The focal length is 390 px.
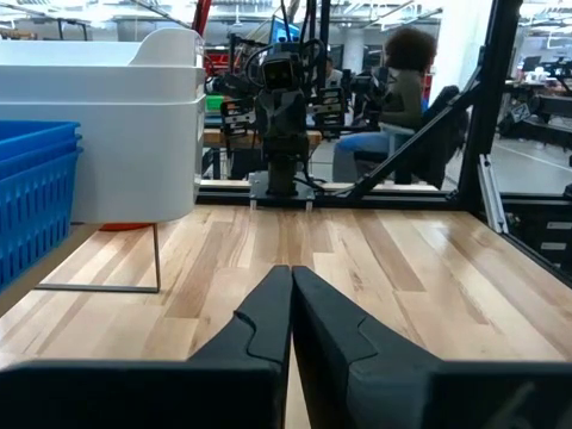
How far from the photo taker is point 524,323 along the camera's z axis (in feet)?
1.42

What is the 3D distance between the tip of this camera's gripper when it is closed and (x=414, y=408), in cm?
6.9

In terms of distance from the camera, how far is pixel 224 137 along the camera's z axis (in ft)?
5.79

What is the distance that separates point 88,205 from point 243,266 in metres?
0.29

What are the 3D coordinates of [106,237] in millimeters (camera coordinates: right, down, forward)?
(-287, 37, 597)

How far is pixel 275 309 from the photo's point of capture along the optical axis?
0.08 meters

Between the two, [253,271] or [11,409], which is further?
[253,271]

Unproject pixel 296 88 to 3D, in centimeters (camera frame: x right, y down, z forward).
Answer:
(1.6, -20.6, 63.7)

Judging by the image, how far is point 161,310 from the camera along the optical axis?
42.4 centimetres

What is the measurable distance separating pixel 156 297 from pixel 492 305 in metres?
0.39

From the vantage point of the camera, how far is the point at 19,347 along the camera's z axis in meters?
0.35

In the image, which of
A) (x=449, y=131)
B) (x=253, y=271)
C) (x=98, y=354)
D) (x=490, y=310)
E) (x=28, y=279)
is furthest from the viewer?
(x=449, y=131)

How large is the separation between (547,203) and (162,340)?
2.525 ft

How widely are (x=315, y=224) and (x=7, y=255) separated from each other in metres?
0.55

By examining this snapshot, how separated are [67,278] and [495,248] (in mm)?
624

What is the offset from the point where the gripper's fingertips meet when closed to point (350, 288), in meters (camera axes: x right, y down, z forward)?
(0.077, 0.073, 0.376)

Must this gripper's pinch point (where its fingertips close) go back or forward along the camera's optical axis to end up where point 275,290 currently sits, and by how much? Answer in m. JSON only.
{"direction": "back", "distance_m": 0.024}

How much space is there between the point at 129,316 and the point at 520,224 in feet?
2.44

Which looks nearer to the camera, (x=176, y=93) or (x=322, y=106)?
(x=176, y=93)

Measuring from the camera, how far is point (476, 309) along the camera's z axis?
45.5 centimetres

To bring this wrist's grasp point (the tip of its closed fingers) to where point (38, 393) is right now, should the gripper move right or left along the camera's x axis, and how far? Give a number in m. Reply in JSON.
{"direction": "left", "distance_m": 0.024}

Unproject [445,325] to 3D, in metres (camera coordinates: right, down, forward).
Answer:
(0.170, 0.119, 0.423)

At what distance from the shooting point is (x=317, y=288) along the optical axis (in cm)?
8.8

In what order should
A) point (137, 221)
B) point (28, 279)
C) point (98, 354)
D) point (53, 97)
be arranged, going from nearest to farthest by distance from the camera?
point (28, 279), point (53, 97), point (137, 221), point (98, 354)

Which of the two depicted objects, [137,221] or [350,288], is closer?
[137,221]

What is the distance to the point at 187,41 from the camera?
0.25 metres

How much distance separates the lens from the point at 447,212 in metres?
0.77
